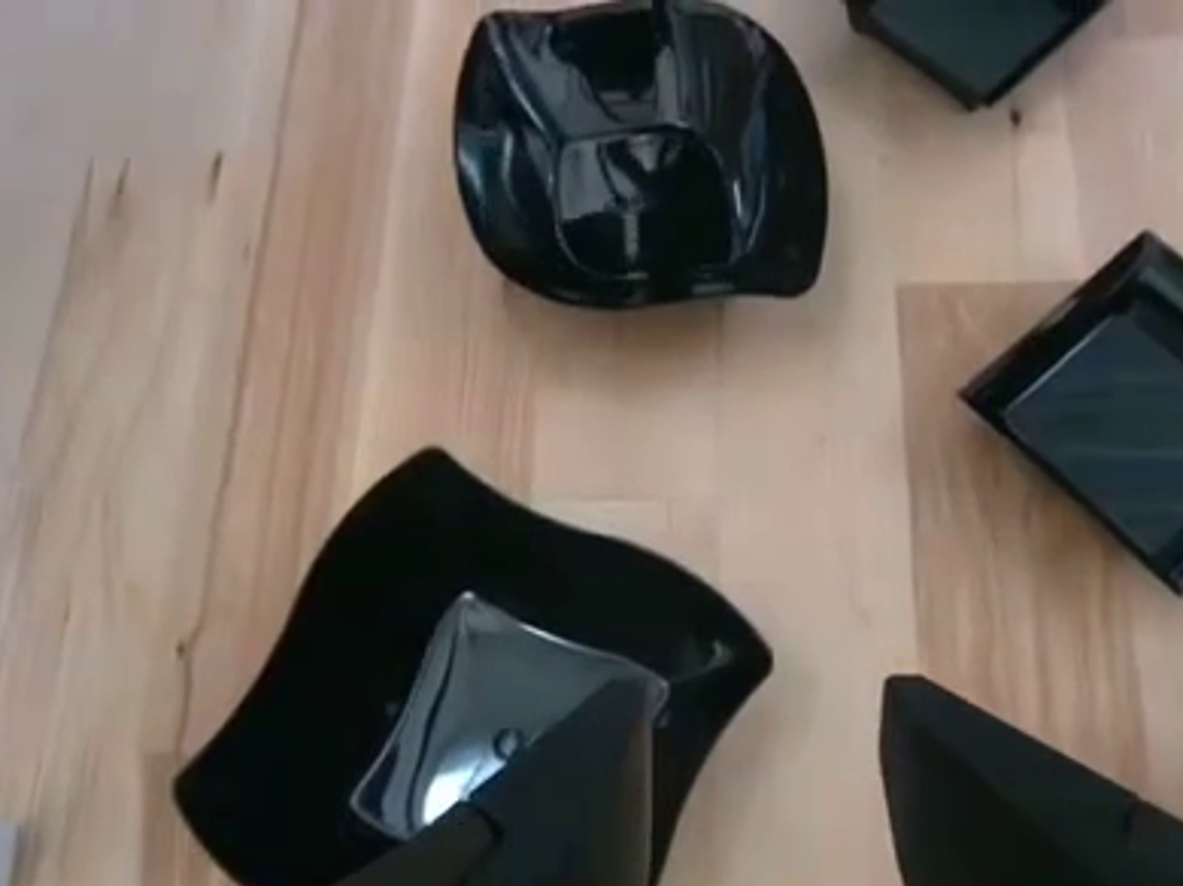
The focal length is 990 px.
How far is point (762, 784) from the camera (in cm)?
20.7
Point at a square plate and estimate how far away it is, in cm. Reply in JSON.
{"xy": [1157, 399], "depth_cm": 21.8}
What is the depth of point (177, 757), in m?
0.217
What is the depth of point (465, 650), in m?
0.209
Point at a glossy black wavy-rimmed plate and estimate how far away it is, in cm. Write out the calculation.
Pixel: (638, 147)
Opposite edges: (459, 166), (819, 140)
Size in pixels = √((819 − 459)² + (166 − 140)²) = 361 px
Physical size ≈ 8.4 cm
Depth = focal length × physical size ÷ size in pixels = 990 × 8.4 ÷ 361 = 23.0 cm
